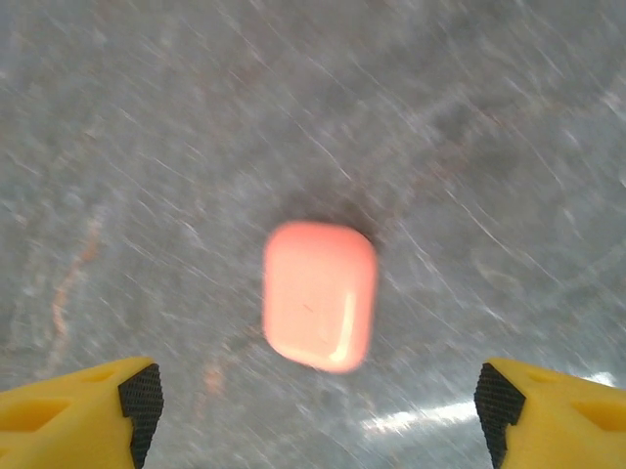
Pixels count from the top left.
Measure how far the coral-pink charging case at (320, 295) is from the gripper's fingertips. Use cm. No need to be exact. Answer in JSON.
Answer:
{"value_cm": 5}
